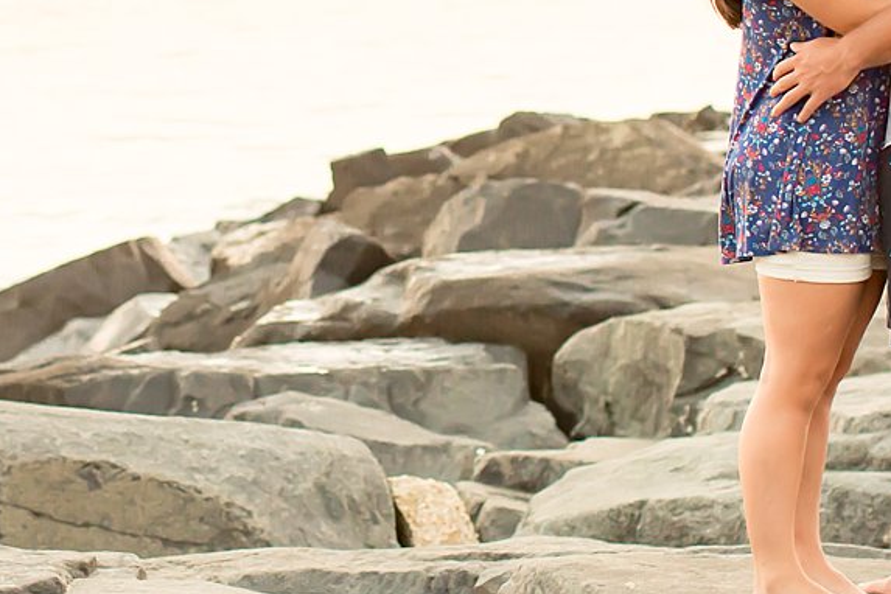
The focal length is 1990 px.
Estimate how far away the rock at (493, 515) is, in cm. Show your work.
Edge pixels: (459, 495), (529, 495)
Real size ~ 23.3 cm
Size in the image = 529 - 459 = 70 px
Depth = focal length * real size / size in the image = 1990 * 23.3 / 70 = 662.4 cm
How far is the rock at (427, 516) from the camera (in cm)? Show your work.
Edge pixels: (389, 479), (476, 542)
Real size ~ 35.5 cm
Size in the image = sqrt((476 - 389)**2 + (542 - 479)**2) = 107 px
Depth = focal length * real size / size in the image = 1990 * 35.5 / 107 = 660.2 cm
